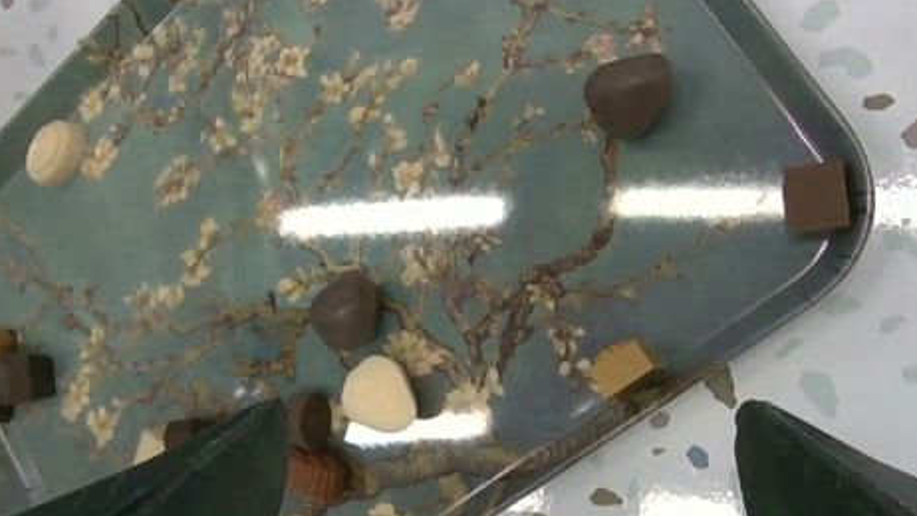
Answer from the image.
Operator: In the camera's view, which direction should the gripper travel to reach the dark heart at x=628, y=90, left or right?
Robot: right
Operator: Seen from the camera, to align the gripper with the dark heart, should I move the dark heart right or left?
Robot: left
